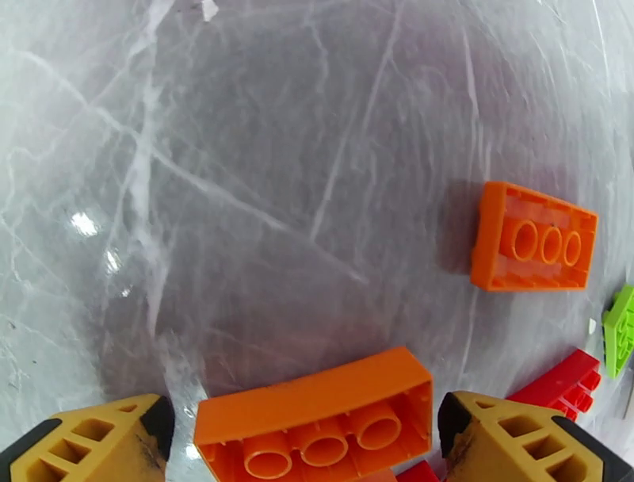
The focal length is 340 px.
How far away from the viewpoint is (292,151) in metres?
0.081

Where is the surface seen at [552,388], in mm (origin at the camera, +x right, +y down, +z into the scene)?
(114, 64, 110)

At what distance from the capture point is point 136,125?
71 mm

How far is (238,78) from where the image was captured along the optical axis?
7.4cm

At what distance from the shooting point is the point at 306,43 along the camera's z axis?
0.245ft

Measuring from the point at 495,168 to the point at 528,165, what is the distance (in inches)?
0.71

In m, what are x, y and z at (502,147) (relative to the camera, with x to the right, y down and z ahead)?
(0.065, -0.035, 0.092)

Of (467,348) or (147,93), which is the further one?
(467,348)

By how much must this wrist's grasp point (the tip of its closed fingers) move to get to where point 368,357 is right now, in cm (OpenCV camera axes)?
(1.6, -1.7, 0.3)

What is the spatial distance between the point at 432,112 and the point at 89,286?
0.110 metres

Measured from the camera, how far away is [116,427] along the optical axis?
6.4 centimetres

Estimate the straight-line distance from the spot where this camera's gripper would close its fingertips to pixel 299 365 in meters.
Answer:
0.016

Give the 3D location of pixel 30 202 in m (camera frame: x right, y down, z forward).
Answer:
(-0.080, -0.014, 0.068)

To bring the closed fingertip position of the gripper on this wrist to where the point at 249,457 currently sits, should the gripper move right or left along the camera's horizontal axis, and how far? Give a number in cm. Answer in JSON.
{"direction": "left", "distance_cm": 1.8}

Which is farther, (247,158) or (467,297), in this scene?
(467,297)

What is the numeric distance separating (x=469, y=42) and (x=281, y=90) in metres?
0.067

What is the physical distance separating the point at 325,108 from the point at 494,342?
102 mm

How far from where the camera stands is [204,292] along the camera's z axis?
0.275ft

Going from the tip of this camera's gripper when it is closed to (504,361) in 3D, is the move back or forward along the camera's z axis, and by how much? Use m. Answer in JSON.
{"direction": "forward", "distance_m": 0.022}

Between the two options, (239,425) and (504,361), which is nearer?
(239,425)

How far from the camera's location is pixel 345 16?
0.244 ft

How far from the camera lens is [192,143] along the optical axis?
7.5 cm

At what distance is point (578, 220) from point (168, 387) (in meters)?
0.155

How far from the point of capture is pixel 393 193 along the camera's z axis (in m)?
0.088

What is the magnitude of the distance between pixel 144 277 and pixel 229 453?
0.180 ft
